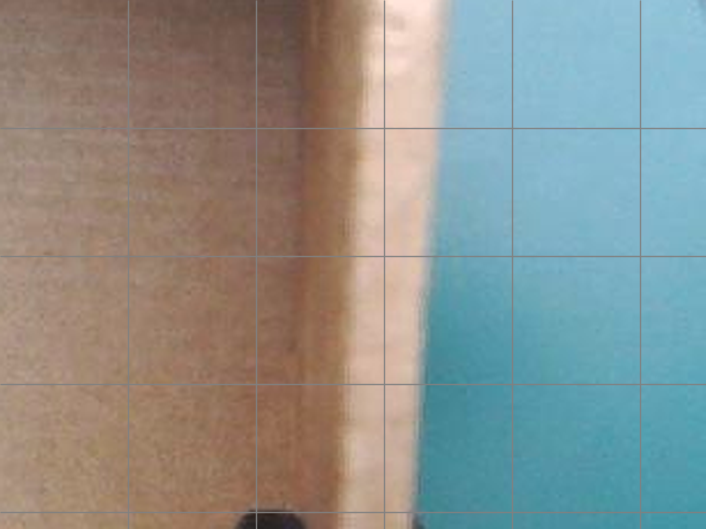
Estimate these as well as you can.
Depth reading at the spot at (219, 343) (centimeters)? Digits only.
16.8
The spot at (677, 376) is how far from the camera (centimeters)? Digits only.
20.4
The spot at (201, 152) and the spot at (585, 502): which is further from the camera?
spot at (585, 502)
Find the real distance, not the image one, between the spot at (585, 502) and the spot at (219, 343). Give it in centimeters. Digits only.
7.8
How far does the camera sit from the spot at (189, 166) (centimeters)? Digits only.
16.6
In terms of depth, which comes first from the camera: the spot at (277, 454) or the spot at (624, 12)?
spot at (277, 454)
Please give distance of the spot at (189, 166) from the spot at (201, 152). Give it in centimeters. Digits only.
0.3
